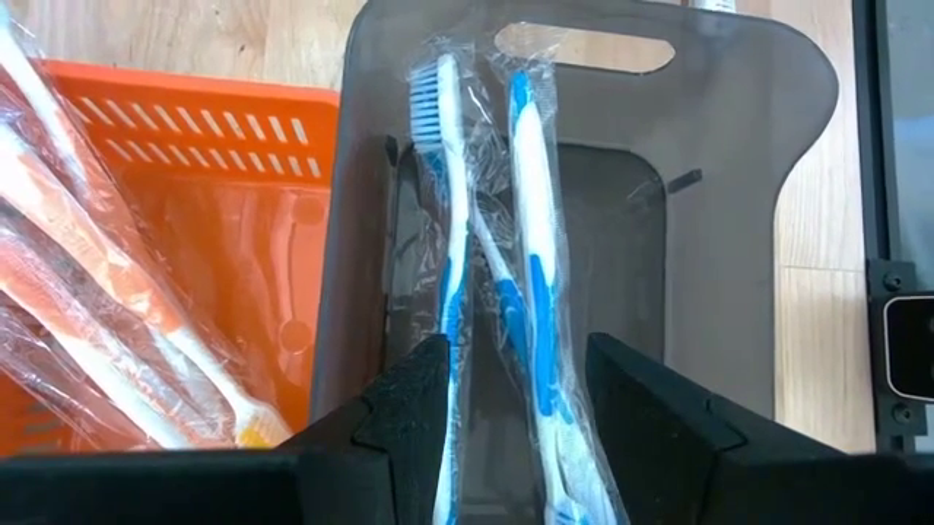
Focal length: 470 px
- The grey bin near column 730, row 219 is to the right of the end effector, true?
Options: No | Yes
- Yes
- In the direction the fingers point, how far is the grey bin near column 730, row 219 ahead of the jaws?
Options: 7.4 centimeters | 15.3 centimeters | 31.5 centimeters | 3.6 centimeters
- 7.4 centimeters
